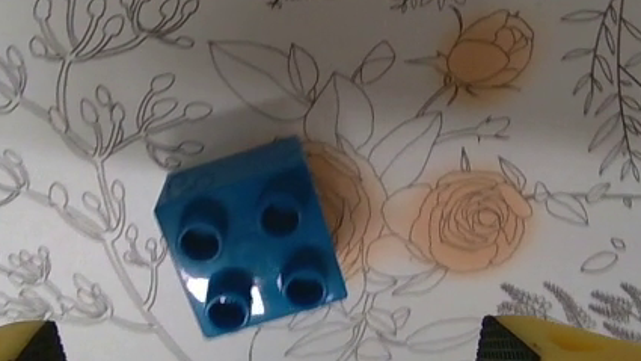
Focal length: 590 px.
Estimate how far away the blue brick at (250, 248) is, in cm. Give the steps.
Actual span: about 3.5 cm
Opposite edges: (222, 158), (272, 319)
Span in the image = sqrt((272 - 222)^2 + (319 - 158)^2) = 169 px
Depth = focal length * actual span / span in the image = 590 * 3.5 / 169 = 12.2 cm
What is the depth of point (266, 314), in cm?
12.0
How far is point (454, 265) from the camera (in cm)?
14.1
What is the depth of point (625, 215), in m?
0.14
